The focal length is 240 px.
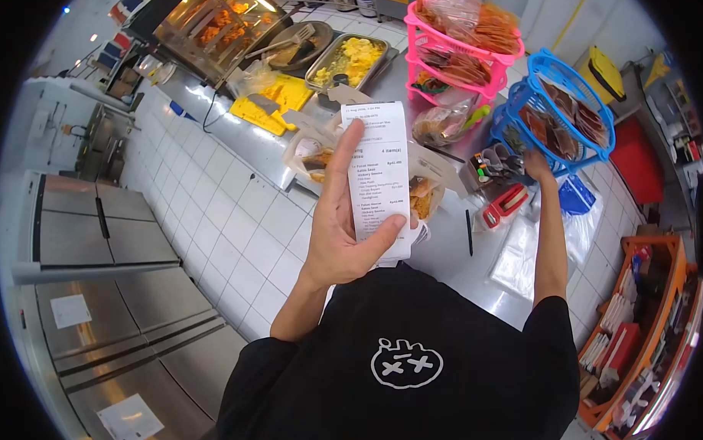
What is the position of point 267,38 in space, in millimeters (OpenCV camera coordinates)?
(-372, -803, 755)

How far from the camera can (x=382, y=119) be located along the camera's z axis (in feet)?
0.63

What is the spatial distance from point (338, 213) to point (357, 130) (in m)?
0.07

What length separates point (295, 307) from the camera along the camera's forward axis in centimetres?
30.5

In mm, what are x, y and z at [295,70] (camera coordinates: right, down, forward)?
(-224, -602, 785)

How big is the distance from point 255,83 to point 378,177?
35.58 inches

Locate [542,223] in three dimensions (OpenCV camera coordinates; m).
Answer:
(0.425, 0.004, 0.395)

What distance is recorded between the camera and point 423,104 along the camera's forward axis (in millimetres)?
719

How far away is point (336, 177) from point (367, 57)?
2.394 feet

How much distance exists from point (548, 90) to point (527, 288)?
0.58 m

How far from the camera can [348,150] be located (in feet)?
0.64

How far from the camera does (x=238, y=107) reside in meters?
0.85

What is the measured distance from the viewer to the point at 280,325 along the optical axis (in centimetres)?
35.1

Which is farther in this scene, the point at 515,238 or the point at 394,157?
the point at 515,238

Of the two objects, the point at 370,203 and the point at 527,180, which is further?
the point at 527,180

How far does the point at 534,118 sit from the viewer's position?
1.450ft

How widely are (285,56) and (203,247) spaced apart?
1809 mm

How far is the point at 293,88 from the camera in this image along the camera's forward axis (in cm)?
79.5

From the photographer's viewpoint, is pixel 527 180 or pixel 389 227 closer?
pixel 389 227

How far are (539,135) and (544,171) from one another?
109 mm

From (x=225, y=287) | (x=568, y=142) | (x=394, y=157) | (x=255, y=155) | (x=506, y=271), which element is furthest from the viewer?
(x=225, y=287)

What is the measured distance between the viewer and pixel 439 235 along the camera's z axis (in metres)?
0.65

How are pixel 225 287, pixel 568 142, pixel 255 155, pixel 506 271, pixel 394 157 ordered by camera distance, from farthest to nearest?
pixel 225 287, pixel 255 155, pixel 506 271, pixel 568 142, pixel 394 157
